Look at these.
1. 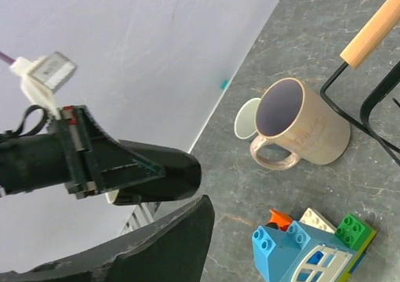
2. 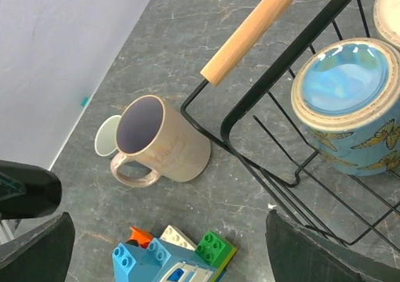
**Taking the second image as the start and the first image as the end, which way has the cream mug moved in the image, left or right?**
right

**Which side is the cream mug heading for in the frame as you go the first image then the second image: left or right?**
left

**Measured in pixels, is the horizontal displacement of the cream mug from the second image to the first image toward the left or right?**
right

